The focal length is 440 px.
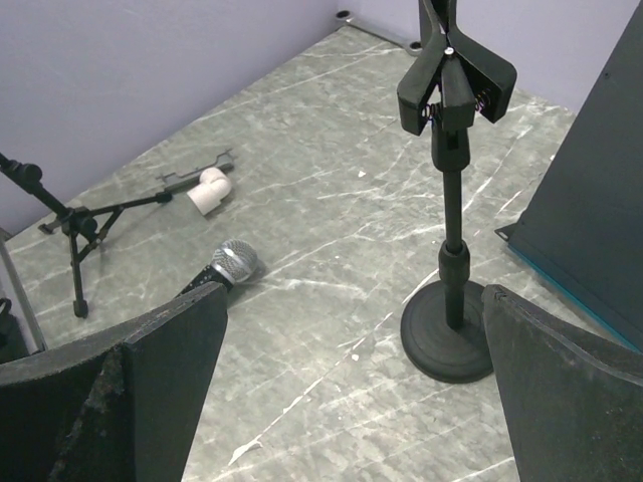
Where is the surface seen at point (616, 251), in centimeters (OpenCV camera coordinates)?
(25.8, 0.9, 35.4)

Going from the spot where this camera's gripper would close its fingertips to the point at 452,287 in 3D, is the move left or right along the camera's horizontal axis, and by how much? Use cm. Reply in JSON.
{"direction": "right", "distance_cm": 9.8}

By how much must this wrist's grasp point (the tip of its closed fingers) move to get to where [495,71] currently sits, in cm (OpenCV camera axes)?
(6.3, -9.0, 2.9)

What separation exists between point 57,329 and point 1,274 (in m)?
0.15

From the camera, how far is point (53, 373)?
0.257 ft

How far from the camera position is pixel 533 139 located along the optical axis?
55.6 cm

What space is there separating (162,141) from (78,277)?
27.3 cm

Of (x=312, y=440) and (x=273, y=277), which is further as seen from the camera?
(x=273, y=277)

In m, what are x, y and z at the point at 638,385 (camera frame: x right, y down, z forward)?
(0.046, 0.021, 0.058)

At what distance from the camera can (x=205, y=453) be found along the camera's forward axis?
430mm

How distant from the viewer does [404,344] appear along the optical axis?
0.43 meters

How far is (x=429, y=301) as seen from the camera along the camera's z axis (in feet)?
1.45

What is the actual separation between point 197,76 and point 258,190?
0.29 meters

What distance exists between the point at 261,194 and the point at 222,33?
1.082 ft

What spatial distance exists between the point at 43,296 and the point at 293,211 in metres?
0.34

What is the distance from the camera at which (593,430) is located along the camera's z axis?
7.0cm

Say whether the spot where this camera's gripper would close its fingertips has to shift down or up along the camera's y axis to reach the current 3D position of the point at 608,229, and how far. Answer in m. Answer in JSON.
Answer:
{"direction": "up", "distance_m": 0.028}

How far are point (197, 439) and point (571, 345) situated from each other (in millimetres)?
431

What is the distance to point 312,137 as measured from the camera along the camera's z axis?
0.67m

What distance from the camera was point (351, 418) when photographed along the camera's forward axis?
1.353 ft

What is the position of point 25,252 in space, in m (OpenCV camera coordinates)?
(-0.420, 0.017, 0.670)

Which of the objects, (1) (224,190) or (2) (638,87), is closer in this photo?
(2) (638,87)

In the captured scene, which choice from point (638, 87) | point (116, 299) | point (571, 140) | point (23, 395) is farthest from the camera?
point (116, 299)

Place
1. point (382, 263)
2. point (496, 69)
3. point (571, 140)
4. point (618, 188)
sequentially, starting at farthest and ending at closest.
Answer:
1. point (382, 263)
2. point (571, 140)
3. point (618, 188)
4. point (496, 69)

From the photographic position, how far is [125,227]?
25.52 inches

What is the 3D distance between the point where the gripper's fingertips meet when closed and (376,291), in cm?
34.1

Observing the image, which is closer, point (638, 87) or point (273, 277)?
point (638, 87)
